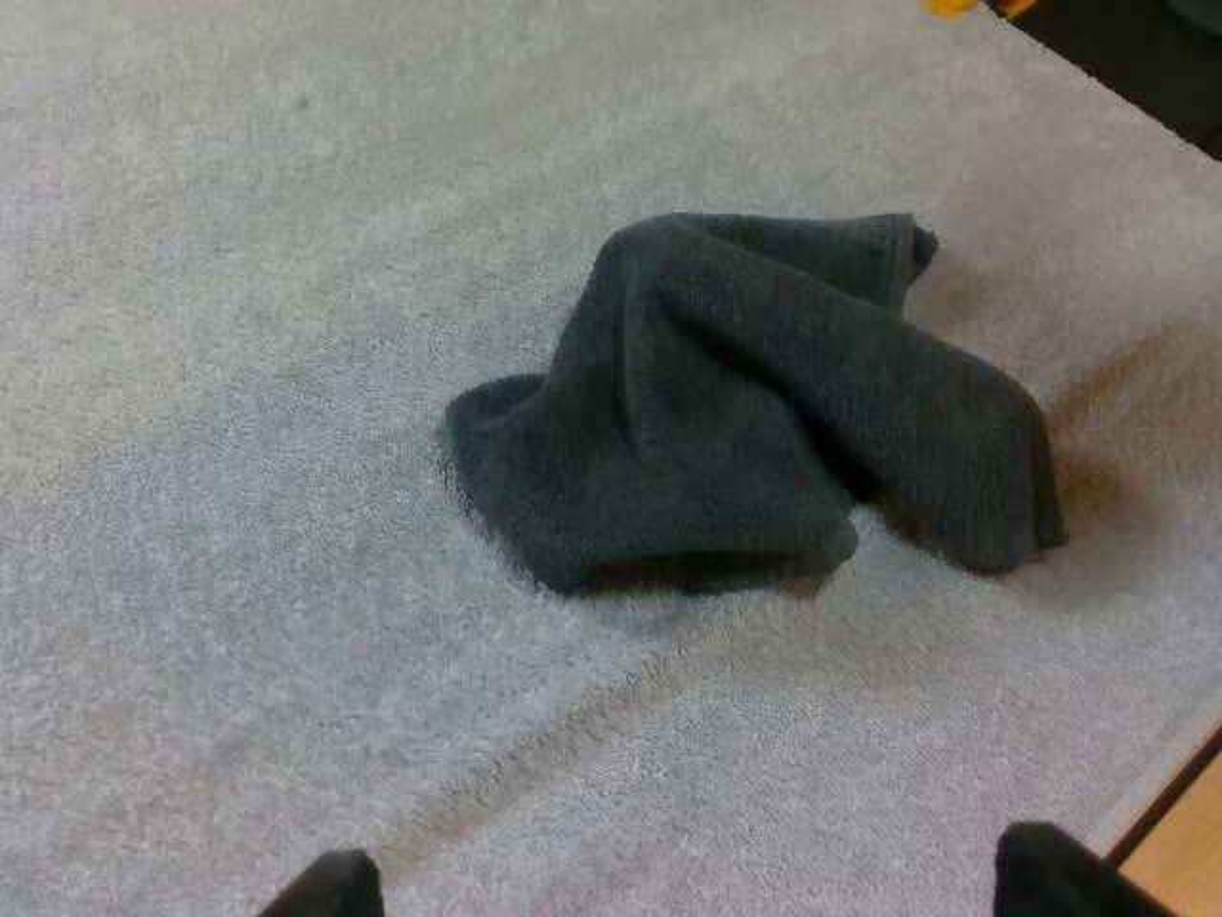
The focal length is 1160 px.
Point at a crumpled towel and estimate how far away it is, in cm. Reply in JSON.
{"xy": [745, 402], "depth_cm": 45.1}
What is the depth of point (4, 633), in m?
0.377
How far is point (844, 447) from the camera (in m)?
0.448
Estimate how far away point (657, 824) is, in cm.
37.2
